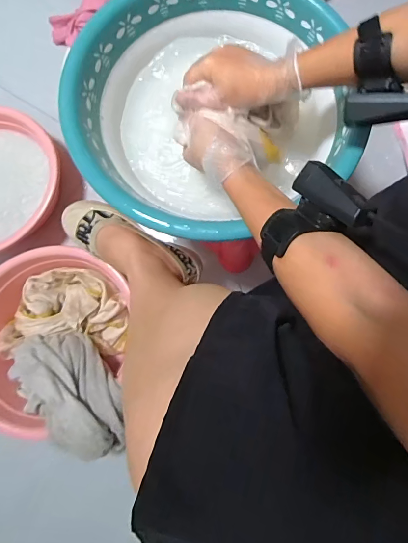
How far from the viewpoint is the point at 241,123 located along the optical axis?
1.293 feet

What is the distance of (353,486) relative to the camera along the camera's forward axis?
18.8 cm

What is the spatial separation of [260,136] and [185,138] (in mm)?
91

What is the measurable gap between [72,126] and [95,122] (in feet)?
0.141

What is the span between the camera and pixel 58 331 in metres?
0.716

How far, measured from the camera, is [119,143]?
0.487 m

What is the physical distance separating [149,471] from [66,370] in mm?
511

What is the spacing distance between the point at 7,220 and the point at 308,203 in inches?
26.09

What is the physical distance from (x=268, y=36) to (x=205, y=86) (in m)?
0.193

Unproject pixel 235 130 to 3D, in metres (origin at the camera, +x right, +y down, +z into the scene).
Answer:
(0.038, -0.169, 0.393)

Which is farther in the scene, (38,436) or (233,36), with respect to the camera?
(38,436)

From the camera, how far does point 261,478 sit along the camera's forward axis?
0.183 metres

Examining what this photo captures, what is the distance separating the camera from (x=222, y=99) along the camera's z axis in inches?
15.05

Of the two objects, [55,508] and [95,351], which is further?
[55,508]

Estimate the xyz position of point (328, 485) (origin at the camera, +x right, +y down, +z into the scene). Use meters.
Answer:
(0.060, 0.098, 0.186)

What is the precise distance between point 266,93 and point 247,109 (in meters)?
0.032

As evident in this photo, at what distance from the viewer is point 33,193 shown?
29.53 inches

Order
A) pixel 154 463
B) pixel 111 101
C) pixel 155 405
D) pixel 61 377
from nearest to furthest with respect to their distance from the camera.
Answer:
pixel 154 463 → pixel 155 405 → pixel 111 101 → pixel 61 377

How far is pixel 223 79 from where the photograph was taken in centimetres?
36.8

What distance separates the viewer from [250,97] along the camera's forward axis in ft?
1.237

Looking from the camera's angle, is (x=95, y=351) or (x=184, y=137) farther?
(x=95, y=351)

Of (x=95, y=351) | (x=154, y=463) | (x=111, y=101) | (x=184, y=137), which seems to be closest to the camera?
(x=154, y=463)

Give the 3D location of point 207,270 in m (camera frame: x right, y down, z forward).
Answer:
(0.013, -0.012, 0.757)
